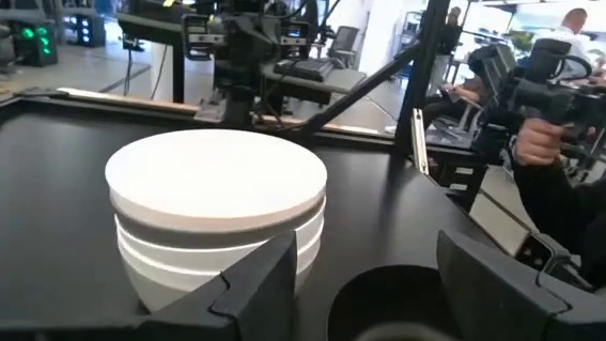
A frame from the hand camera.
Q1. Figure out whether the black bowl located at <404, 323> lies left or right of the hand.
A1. Right

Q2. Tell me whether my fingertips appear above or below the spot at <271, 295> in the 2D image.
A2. Above

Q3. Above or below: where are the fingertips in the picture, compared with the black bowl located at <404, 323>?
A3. Above

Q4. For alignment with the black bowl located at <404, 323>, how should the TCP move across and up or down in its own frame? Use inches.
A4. Right: 1.9 inches; down: 6.1 inches

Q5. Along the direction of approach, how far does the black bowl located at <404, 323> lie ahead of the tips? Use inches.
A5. 5.6 inches

